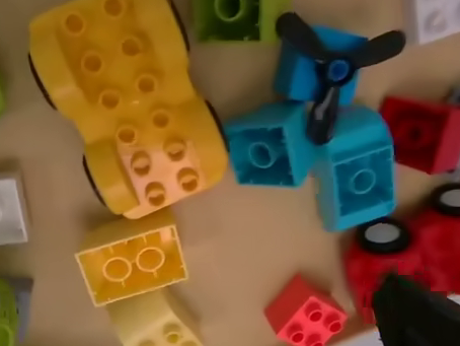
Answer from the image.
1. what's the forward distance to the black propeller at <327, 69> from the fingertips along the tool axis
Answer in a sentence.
Along the tool axis, the black propeller at <327, 69> sits beyond the tool tip by 9.8 cm.
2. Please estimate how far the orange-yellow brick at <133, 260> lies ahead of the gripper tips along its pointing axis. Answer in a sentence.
In the pointing direction, the distance still to close between the jaws and the orange-yellow brick at <133, 260> is 7.5 cm.
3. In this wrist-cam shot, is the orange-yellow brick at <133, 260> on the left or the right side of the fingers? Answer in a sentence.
The lateral correction needed for the orange-yellow brick at <133, 260> is to the left.
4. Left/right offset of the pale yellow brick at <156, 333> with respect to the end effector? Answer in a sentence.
Laterally, the pale yellow brick at <156, 333> lies away from the gripper tips by 1.3 cm to the left.
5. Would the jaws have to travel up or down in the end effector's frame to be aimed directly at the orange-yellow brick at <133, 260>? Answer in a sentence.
In the tool frame, the vertical direction toward the orange-yellow brick at <133, 260> is down.
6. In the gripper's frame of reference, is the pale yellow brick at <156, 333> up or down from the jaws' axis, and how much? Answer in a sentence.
For the arm to point straight at the pale yellow brick at <156, 333>, its up/down shift in the tool frame is 10.6 cm down.
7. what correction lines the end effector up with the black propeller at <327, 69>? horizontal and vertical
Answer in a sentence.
The gripper is lined up with the black propeller at <327, 69> once it moves 6.3 cm to the right and 2.9 cm up.
